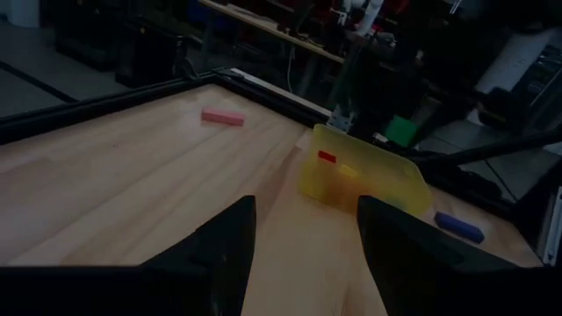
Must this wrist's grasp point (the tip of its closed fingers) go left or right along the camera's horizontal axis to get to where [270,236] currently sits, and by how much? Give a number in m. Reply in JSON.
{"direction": "left", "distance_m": 0.024}

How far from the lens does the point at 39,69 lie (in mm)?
2139

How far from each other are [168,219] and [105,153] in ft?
0.426

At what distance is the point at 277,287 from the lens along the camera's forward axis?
0.268 meters

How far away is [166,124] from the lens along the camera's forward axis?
443 millimetres

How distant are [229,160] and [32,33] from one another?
3.337 metres

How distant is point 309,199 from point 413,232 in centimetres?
33.1

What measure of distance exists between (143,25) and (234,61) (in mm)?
1373

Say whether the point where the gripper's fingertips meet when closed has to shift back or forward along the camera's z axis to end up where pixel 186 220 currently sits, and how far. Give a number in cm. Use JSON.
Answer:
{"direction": "forward", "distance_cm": 18.7}

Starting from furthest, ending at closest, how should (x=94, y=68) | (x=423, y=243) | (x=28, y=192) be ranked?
(x=94, y=68)
(x=28, y=192)
(x=423, y=243)

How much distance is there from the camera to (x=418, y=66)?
14.03 inches

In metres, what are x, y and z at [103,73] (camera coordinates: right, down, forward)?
(-1.549, -0.752, 2.424)

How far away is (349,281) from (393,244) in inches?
9.93

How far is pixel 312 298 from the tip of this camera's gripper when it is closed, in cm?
19.6

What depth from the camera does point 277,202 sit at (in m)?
0.375

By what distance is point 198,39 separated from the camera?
3.426m

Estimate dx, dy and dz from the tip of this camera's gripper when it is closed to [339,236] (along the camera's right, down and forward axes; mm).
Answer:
(61, 77, 250)

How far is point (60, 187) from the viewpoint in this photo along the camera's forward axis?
0.278 metres

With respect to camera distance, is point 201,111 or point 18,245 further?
point 201,111

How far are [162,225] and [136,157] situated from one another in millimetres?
118

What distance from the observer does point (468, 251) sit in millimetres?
64

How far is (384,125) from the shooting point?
1.942 feet

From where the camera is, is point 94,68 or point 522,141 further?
point 94,68

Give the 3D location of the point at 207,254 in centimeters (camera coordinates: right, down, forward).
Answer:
(-1.7, 2.1, 6.3)

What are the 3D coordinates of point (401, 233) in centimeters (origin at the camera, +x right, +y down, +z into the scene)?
(3.1, 1.9, 7.4)

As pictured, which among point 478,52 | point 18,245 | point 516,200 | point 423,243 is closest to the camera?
point 423,243

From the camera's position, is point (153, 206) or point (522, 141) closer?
point (153, 206)
